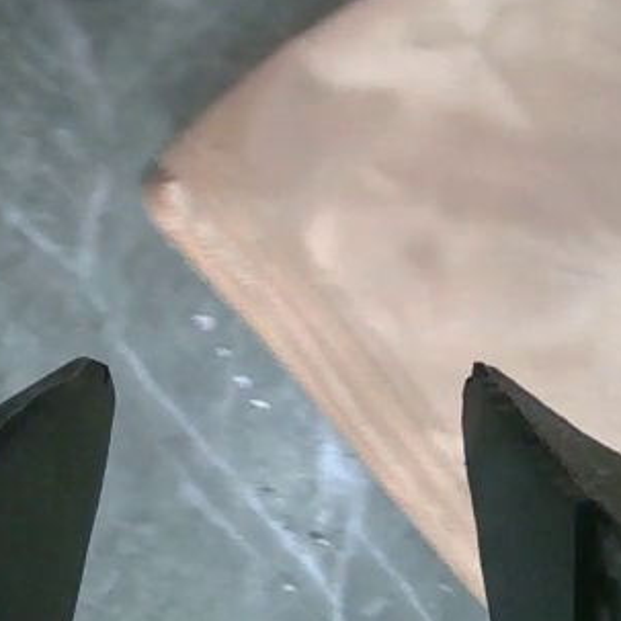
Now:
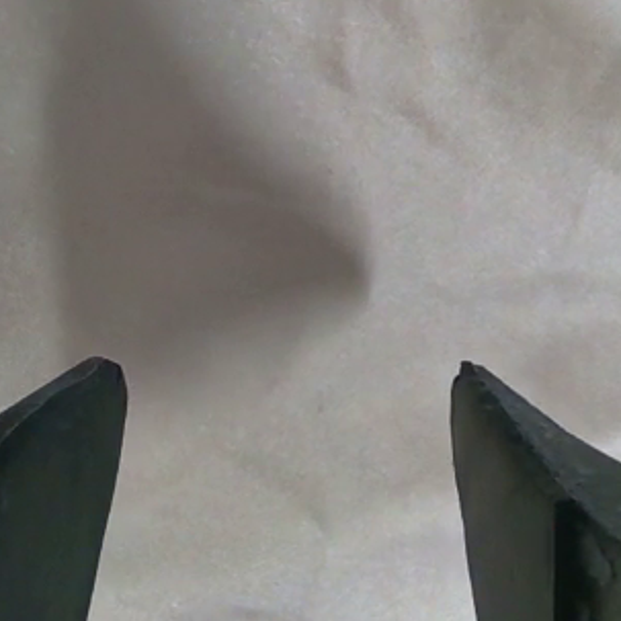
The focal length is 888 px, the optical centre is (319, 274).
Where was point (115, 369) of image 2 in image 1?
on the gripper
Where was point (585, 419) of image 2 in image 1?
out of view
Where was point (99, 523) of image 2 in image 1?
on the gripper
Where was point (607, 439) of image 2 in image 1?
out of view
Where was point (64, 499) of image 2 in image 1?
on the gripper
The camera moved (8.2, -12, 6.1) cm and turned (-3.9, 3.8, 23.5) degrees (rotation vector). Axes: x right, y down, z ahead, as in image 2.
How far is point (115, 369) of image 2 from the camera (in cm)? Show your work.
Same point in image 1: it moves with the camera, so can't triangulate
Depth by eye ≈ 14.5 cm
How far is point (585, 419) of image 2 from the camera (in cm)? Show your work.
Same point in image 1: out of view, so can't triangulate
Depth by eye ≈ 19.6 cm
